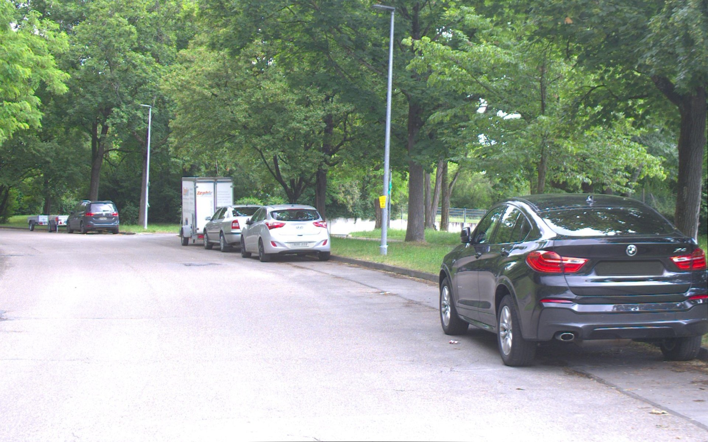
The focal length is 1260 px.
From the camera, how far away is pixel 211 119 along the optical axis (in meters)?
44.3

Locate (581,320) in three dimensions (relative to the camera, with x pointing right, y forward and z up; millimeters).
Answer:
(2041, 11200, -914)

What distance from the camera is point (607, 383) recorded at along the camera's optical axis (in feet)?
36.6

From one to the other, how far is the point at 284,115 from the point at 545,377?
103 ft

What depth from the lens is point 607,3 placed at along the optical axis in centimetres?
1535

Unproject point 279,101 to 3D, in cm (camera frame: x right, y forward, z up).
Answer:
(-240, 4209, 379)

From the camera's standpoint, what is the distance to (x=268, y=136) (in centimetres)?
4236

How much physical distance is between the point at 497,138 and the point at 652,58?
11.0 meters

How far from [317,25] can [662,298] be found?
29.1 m

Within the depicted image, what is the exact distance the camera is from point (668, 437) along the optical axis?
27.5 ft

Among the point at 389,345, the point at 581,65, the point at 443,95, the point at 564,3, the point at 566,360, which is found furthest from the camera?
the point at 443,95

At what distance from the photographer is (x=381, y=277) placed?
2666cm

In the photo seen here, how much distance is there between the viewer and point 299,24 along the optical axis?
36.5m

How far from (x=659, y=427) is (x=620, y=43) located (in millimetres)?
11151

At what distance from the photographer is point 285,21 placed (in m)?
35.7

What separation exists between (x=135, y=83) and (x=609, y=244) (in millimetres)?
65704

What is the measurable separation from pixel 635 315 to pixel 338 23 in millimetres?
22731

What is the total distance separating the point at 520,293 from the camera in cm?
1213

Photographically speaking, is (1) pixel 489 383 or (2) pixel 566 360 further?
(2) pixel 566 360

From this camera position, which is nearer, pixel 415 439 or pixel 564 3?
pixel 415 439

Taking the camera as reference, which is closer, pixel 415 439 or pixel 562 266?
pixel 415 439

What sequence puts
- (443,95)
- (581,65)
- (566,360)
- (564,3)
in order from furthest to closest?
(443,95) → (581,65) → (564,3) → (566,360)

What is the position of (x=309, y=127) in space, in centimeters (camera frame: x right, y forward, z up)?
(-137, 4124, 287)
